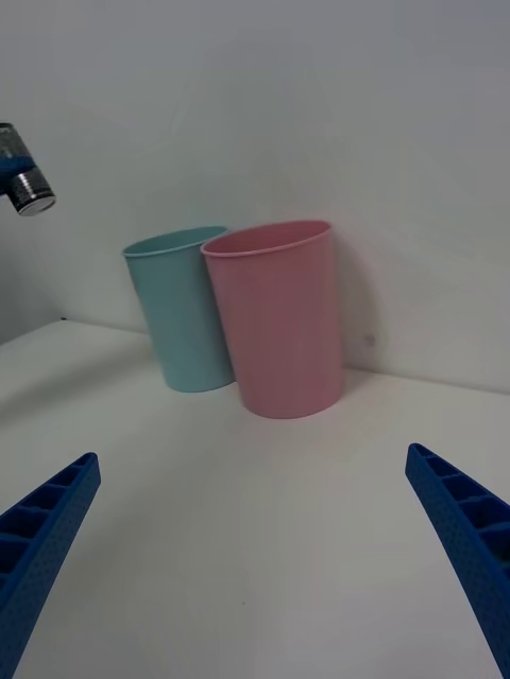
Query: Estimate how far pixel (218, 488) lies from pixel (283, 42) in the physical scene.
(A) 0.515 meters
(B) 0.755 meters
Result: A
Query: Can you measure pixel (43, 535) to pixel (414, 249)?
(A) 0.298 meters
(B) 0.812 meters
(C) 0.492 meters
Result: C
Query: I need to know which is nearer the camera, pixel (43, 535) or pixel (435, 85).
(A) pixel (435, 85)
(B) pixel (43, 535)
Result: B
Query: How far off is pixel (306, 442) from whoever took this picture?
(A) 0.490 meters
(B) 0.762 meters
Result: A
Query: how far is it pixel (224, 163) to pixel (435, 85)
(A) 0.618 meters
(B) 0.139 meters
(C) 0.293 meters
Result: C
